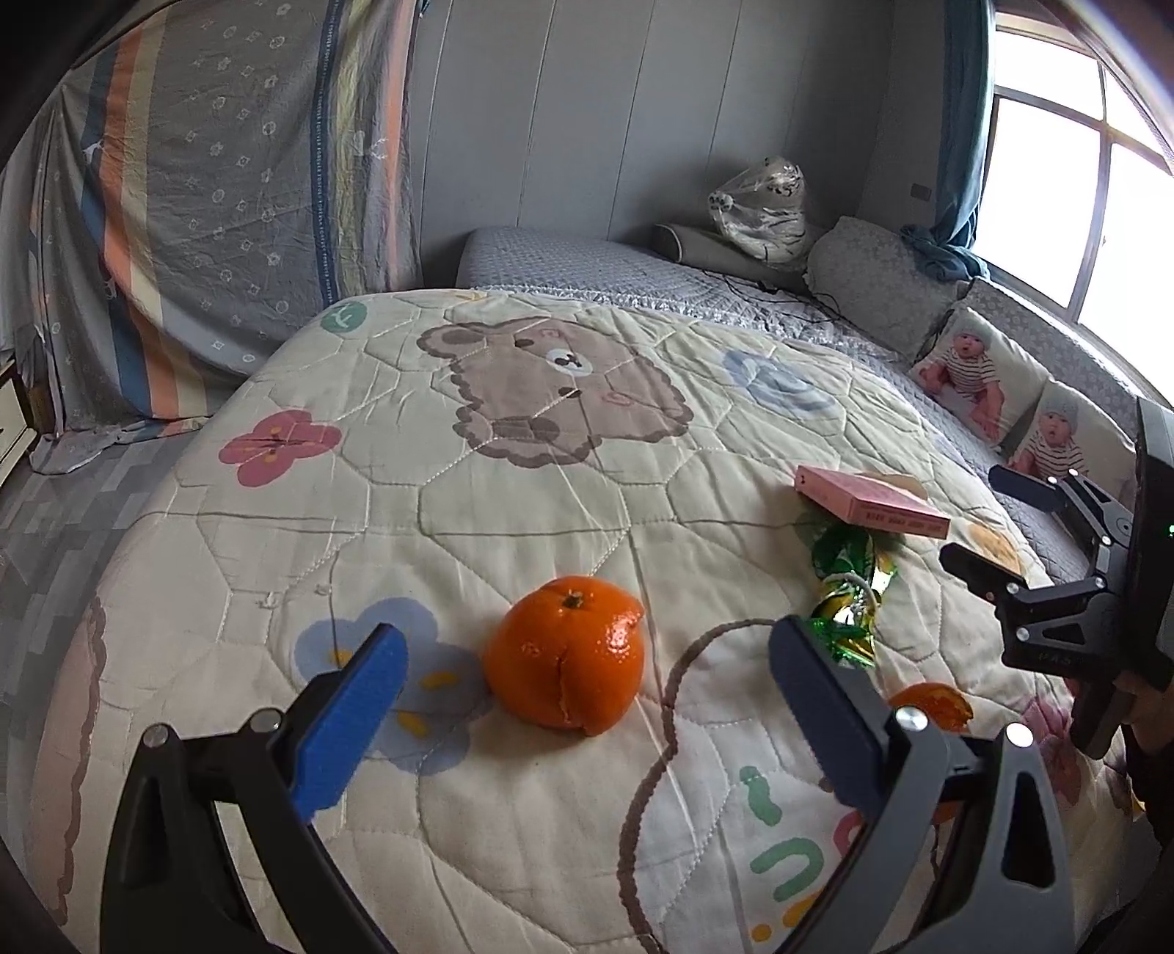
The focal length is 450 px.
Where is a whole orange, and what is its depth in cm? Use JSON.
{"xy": [567, 654], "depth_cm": 13.9}
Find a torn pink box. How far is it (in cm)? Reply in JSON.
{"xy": [870, 503], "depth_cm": 21.5}
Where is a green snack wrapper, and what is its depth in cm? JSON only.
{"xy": [852, 588], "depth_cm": 18.9}
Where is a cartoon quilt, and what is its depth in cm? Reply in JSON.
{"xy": [514, 455], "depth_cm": 25.9}
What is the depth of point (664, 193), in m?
1.639
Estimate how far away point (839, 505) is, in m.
0.224
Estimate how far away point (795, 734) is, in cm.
15.1
